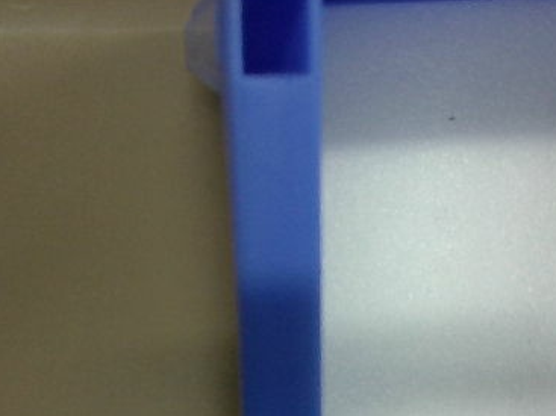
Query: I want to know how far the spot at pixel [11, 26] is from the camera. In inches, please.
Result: 8.9 inches
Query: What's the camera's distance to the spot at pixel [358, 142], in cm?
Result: 24.0 centimeters
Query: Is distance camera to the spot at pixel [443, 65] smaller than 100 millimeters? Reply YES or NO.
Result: NO
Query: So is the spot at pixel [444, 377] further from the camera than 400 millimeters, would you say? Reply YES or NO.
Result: NO
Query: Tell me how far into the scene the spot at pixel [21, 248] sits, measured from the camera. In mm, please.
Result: 240 millimeters
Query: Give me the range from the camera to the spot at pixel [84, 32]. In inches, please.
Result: 9.1 inches
